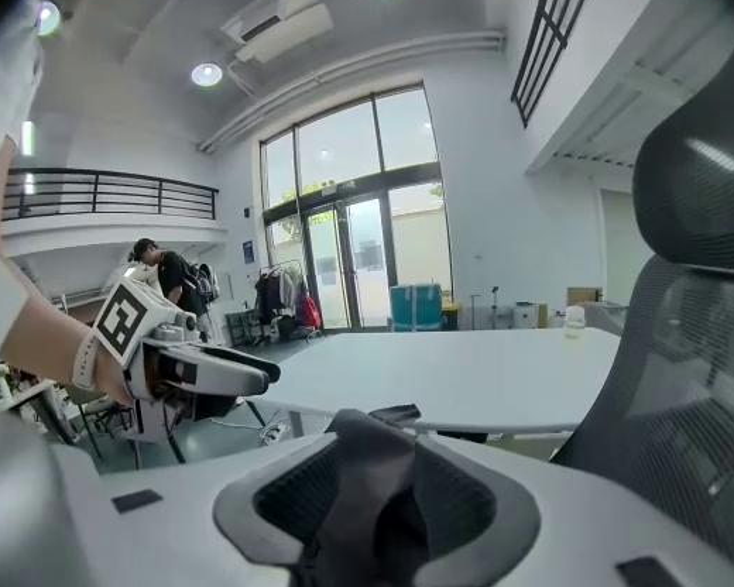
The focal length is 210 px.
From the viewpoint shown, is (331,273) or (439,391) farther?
(331,273)

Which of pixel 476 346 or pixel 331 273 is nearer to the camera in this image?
pixel 476 346

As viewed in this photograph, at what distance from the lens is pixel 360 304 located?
3.60 meters

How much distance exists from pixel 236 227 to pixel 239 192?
726 mm

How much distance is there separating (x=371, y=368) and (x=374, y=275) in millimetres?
2965

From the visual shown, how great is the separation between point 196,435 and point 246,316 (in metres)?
2.96

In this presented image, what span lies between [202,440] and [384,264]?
312.0 cm

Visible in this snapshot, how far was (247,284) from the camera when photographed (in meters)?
4.05

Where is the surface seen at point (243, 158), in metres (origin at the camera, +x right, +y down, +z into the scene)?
(-2.534, -2.848, 3.861)

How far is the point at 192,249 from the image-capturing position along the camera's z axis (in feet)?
13.44

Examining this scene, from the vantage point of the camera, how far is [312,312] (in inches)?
141.51

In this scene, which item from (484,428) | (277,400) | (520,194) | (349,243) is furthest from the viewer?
(349,243)

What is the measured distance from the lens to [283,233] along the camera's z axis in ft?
13.19

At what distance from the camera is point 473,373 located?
433 mm

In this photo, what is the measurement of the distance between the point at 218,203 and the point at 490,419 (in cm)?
571.0

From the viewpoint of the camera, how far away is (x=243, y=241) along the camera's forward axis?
3997 mm

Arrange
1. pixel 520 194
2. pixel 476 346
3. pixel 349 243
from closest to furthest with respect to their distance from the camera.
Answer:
pixel 476 346
pixel 520 194
pixel 349 243

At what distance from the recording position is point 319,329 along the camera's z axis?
3.91m

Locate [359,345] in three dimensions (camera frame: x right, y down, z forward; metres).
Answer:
(-0.030, 0.189, 0.765)

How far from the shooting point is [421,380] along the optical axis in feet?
1.43

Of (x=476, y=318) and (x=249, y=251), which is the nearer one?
(x=476, y=318)

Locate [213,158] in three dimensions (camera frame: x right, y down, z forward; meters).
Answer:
(-3.517, -3.226, 4.109)

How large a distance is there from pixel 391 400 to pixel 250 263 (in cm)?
436.1
